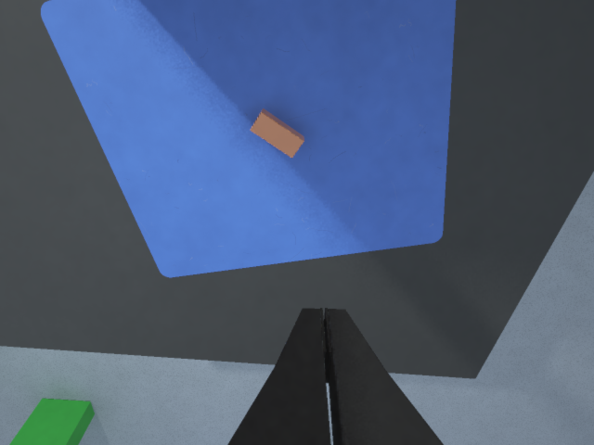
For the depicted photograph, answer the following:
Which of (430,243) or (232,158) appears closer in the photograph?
(232,158)

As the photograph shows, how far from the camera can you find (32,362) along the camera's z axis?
4.968 ft

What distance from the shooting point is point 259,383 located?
157.9cm

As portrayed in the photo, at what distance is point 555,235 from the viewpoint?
454 millimetres

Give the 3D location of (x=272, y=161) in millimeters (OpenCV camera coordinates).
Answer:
(-30, -74, 404)

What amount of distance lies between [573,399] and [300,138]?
2.071 metres

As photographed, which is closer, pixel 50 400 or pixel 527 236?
pixel 527 236

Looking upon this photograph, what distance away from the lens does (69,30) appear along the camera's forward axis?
337 millimetres

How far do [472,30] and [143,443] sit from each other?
2.320 m

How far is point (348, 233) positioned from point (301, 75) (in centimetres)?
20.8

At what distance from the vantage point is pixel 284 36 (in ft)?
1.111

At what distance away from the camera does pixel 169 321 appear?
0.540 m

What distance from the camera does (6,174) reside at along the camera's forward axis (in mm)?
416

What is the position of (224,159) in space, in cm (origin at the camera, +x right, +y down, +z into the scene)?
(-8.8, -7.6, 40.4)

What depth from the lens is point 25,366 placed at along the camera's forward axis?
60.26 inches

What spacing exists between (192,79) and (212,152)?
0.269 ft

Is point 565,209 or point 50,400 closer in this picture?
point 565,209

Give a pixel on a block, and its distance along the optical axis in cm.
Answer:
[277, 133], 36.7 cm
